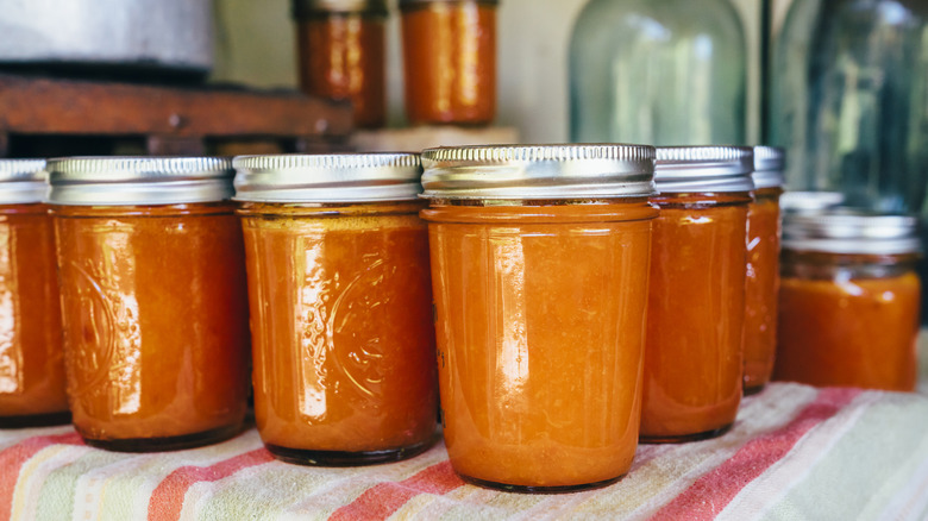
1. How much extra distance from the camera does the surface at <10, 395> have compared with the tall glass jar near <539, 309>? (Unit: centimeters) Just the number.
10.4
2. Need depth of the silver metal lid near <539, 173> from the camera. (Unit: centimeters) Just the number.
39.2
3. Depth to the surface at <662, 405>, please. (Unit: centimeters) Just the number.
45.7
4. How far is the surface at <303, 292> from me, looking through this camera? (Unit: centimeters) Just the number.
43.6
